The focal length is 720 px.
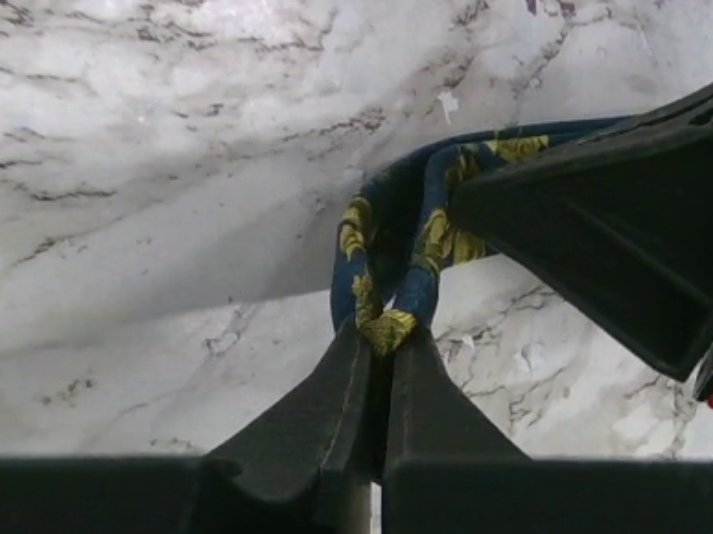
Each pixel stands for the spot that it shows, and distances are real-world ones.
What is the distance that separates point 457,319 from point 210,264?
84 mm

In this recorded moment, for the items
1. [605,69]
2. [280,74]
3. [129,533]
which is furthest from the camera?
[605,69]

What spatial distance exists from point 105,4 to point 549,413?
0.641 feet

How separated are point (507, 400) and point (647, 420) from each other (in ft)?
0.268

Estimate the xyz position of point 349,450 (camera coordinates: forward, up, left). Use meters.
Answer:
(0.084, -0.021, 0.001)

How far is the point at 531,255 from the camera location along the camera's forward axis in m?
0.193

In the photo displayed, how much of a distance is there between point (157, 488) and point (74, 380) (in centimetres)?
15.2

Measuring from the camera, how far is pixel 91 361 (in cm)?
17.9

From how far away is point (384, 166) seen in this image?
208mm

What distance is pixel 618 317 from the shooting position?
0.183 meters

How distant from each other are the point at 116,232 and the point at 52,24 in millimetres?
48

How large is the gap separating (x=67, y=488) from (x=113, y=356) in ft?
0.501

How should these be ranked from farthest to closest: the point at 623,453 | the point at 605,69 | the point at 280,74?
the point at 623,453, the point at 605,69, the point at 280,74

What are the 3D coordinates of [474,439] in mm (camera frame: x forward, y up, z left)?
(84, -20, -14)

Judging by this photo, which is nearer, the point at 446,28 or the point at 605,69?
the point at 446,28

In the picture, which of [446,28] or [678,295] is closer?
[678,295]

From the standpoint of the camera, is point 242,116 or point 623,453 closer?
point 242,116

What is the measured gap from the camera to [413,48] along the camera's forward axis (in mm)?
205

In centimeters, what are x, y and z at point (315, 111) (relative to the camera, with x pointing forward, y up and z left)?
(19.4, 4.2, 1.1)

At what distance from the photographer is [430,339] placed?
0.128 metres

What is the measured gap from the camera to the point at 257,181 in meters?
0.190

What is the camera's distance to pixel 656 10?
0.252 m

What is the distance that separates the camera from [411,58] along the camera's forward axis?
206mm
